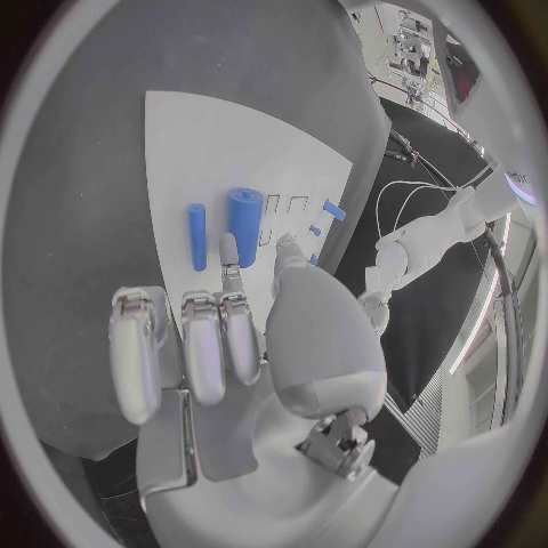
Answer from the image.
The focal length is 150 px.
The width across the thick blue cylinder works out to three centimetres.
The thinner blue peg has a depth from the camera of twelve centimetres.
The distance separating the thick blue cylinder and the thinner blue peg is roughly four centimetres.
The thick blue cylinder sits thirteen centimetres from the camera.
